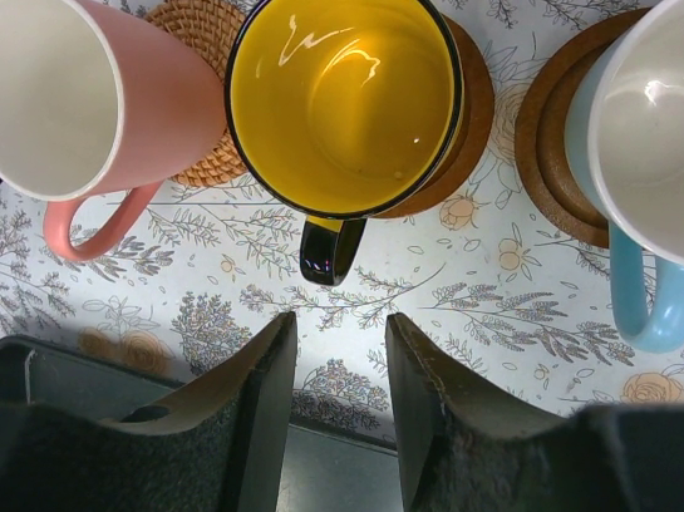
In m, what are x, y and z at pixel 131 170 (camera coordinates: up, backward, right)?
(0.036, -0.207, -0.089)

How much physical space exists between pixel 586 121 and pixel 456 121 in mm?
40

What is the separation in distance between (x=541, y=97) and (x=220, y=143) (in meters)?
0.17

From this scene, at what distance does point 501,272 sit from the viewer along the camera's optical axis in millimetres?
266

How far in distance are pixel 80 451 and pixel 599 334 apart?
10.77 inches

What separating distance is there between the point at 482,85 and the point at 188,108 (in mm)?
141

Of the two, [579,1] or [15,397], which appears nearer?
[579,1]

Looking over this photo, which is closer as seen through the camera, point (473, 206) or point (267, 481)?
point (267, 481)

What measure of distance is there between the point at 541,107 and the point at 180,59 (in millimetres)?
171

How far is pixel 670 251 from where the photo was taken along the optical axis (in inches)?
5.57

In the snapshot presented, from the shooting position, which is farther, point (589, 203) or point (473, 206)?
point (473, 206)

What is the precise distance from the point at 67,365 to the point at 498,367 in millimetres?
307

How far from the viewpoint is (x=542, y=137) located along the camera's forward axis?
0.775 ft

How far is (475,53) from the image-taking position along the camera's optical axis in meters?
0.24

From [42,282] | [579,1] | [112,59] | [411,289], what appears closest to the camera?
[112,59]

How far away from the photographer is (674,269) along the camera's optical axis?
0.486 feet

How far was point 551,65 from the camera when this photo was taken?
0.23 metres

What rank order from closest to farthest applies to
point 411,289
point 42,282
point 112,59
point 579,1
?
point 112,59 → point 579,1 → point 411,289 → point 42,282

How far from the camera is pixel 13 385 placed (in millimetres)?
371

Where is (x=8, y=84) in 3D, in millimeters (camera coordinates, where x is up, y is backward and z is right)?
(74, -210, -143)

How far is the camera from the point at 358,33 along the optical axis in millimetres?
232

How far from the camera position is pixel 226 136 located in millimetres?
285

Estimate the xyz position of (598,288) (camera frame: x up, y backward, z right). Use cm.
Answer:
(-1.7, -25.4, 13.4)
